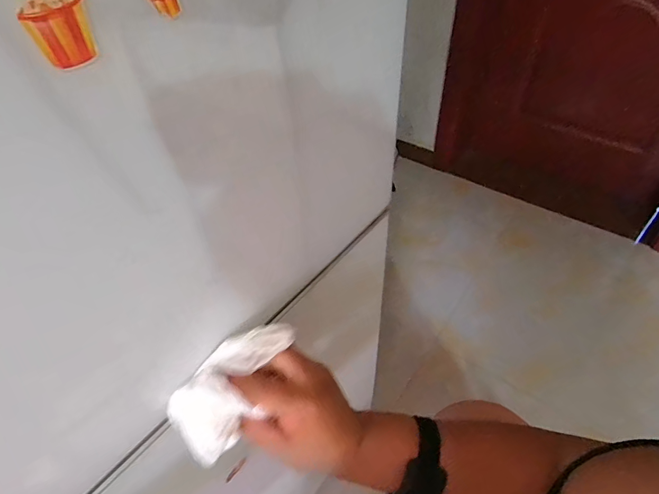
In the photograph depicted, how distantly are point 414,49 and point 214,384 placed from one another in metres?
1.449

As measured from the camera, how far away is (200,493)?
70.8cm

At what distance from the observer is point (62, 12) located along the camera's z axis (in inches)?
6.41

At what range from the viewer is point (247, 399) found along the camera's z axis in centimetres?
32.5

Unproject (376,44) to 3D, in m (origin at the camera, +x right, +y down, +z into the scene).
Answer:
(0.040, -0.170, 0.334)

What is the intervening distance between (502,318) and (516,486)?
1272 millimetres

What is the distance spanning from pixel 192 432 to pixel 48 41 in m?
0.268

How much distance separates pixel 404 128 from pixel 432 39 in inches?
15.11

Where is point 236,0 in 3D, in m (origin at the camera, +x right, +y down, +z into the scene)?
(-0.048, -0.131, 0.218)

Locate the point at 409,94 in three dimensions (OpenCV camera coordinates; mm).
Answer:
(319, -598, 1554)

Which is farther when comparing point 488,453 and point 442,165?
point 442,165

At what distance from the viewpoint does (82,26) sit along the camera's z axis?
17.0 cm

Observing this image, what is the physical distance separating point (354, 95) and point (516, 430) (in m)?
0.365

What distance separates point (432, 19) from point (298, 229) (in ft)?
4.112

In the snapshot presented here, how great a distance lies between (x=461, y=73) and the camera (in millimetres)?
1332

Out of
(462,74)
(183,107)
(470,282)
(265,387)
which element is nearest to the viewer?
(183,107)

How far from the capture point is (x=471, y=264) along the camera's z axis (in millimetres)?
1485

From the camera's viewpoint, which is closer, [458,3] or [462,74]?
[458,3]

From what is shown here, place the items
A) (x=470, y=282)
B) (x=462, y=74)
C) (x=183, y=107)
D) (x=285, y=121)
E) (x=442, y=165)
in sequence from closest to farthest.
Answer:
(x=183, y=107), (x=285, y=121), (x=462, y=74), (x=470, y=282), (x=442, y=165)

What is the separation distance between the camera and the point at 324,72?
0.292 m

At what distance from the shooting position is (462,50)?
1284 millimetres

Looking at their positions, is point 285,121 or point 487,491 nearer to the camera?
point 285,121

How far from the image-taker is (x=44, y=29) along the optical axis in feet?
0.528
